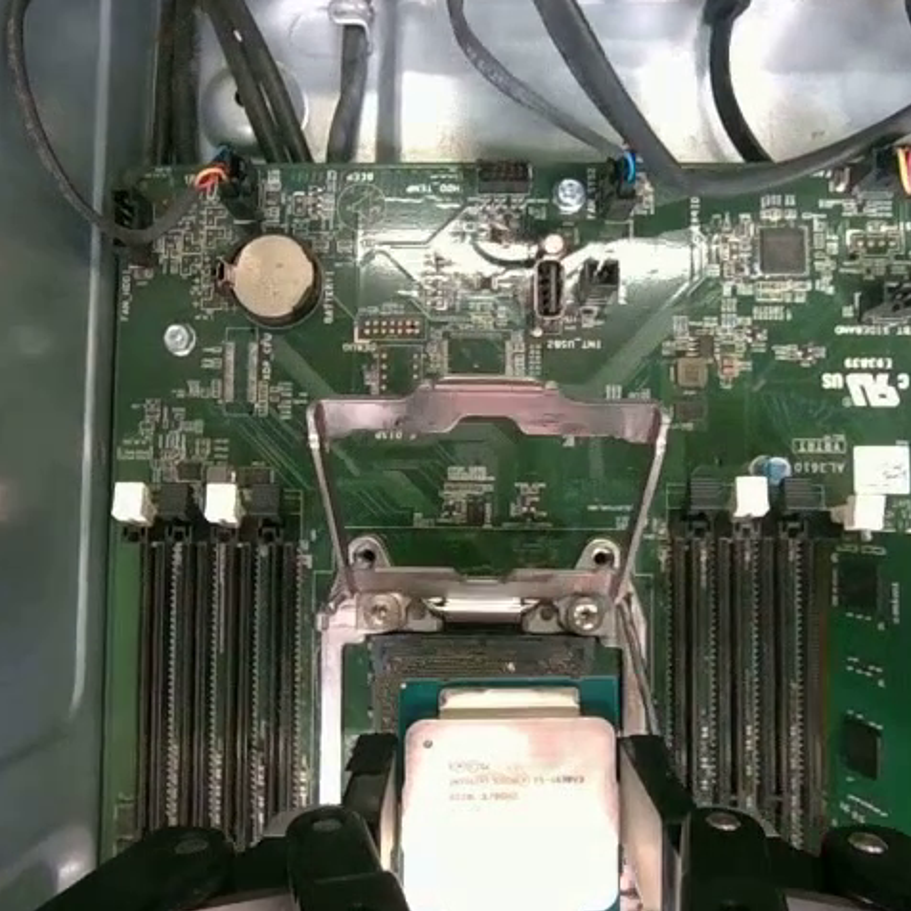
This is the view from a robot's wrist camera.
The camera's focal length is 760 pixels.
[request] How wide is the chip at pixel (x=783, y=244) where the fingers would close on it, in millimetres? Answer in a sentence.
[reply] Edge to edge, the chip at pixel (x=783, y=244) spans 12 millimetres.
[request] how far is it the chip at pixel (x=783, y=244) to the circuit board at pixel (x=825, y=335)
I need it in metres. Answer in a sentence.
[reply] The chip at pixel (x=783, y=244) and the circuit board at pixel (x=825, y=335) are 0.024 metres apart.
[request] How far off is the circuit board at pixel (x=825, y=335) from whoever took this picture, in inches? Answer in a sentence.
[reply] From the lens, the circuit board at pixel (x=825, y=335) is about 7.1 inches away.
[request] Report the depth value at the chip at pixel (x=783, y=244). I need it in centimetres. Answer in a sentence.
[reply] The distance from the camera to the chip at pixel (x=783, y=244) is 18.2 centimetres.
